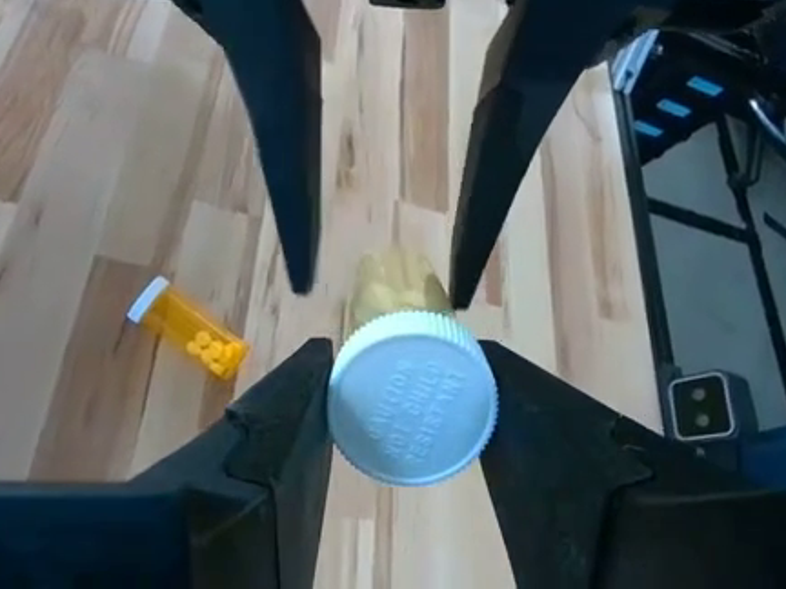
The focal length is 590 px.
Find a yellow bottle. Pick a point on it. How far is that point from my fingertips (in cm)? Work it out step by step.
Where the fingertips would meet: at (413, 370), depth ≈ 11.0 cm
Yellow bottle: at (162, 309), depth ≈ 30.7 cm
Ahead = object depth - fingertip depth = 30.7 - 11.0 = 19.7 cm
Right of the fingertips ≈ -11.2 cm
Down from the fingertips ≈ 0.3 cm
Total distance = √(ahead² + right² + down²) = √(19.7² + (-11.2)² + 0.3²) = 22.7 cm
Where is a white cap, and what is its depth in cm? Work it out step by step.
Pixel: (413, 382)
Opposite edges: (413, 311), (413, 484)
Size in pixels = 484 - 311 = 173 px
Actual size ≈ 2.6 cm
Depth = focal length × actual size / size in pixels = 590 × 2.6 / 173 = 8.9 cm
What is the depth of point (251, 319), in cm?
34.1
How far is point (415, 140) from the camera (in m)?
0.444
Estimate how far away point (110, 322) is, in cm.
30.9
